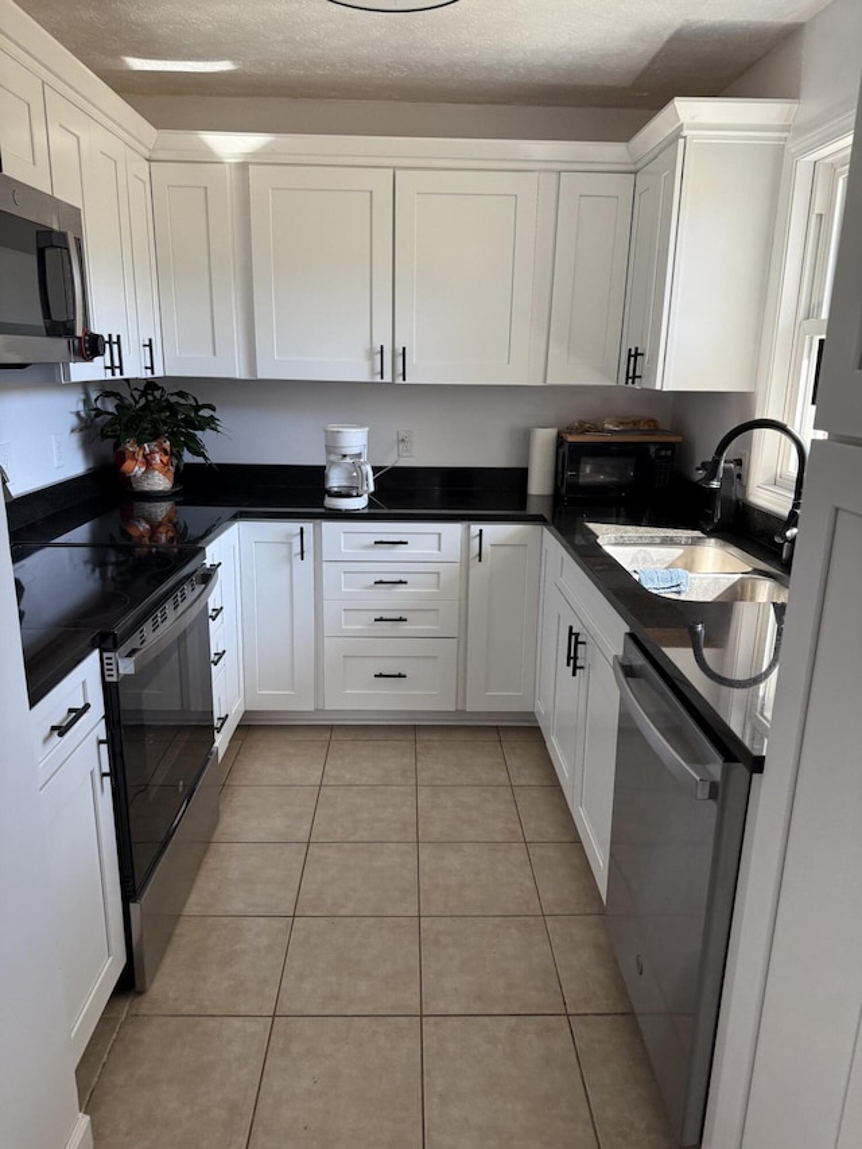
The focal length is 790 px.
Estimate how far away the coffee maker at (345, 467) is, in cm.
310.0
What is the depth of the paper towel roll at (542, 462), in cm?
333.8
